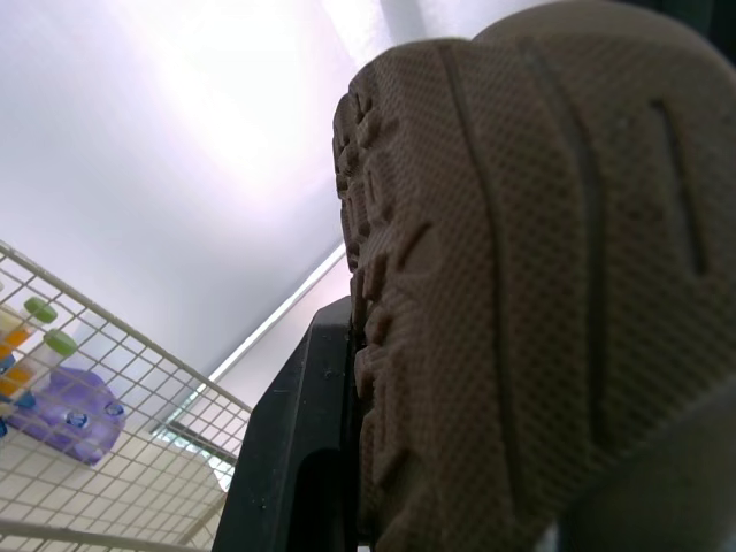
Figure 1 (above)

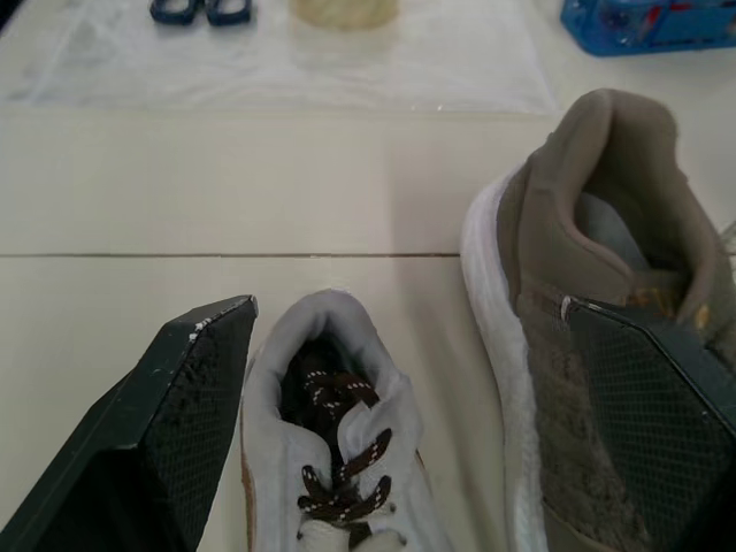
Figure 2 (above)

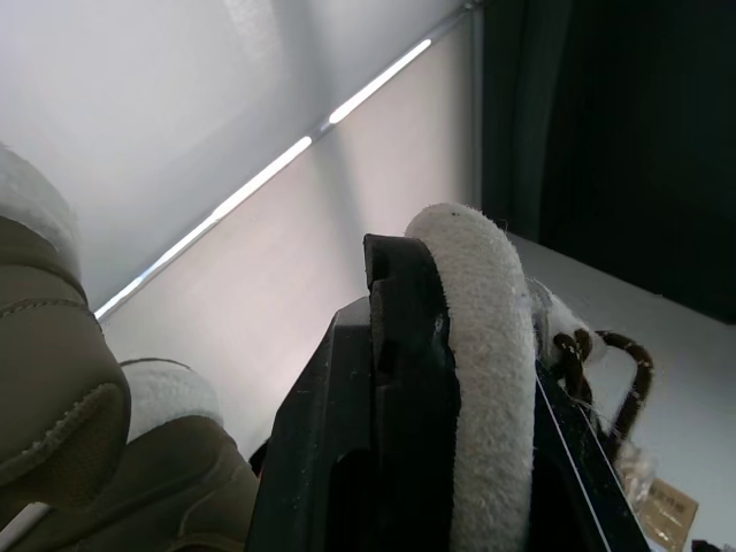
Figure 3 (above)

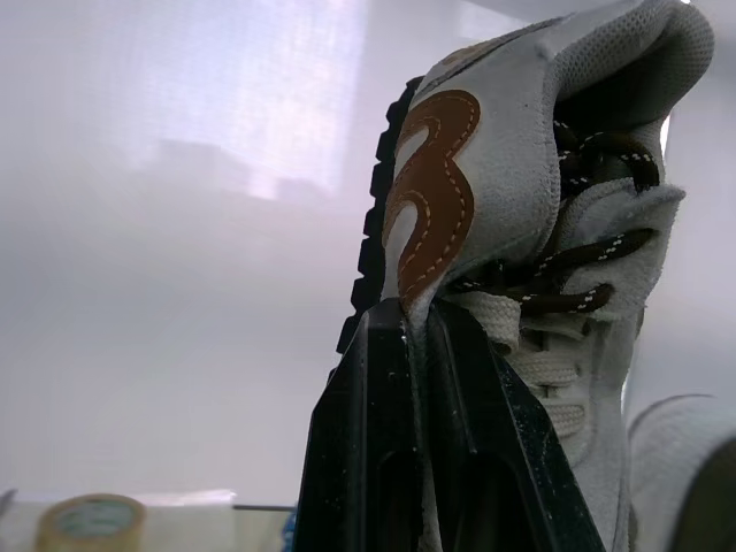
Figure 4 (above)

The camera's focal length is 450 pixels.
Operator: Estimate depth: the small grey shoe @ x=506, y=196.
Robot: 8.9 centimeters.
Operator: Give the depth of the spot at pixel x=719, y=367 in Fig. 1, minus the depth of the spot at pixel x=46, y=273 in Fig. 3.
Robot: -7.0 centimeters.
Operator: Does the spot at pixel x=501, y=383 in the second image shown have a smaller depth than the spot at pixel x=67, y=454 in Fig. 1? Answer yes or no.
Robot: Yes.
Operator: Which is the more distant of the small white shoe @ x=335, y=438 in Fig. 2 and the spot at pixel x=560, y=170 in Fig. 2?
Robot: The spot at pixel x=560, y=170 in Fig. 2.
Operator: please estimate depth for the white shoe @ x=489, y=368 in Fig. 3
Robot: 6.0 centimeters.
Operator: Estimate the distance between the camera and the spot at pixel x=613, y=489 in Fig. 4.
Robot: 10.7 centimeters.
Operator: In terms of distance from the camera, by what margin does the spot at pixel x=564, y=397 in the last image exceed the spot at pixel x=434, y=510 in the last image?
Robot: 2.9 centimeters.
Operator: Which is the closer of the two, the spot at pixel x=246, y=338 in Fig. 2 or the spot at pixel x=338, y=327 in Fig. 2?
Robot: The spot at pixel x=246, y=338 in Fig. 2.
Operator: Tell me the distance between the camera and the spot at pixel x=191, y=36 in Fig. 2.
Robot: 37.5 centimeters.
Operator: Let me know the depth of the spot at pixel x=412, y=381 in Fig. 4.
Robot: 7.1 centimeters.
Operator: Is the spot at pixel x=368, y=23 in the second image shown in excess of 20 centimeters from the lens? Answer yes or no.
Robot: Yes.
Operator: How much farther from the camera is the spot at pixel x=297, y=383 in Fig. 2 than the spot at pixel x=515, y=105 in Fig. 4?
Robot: 6.9 centimeters.
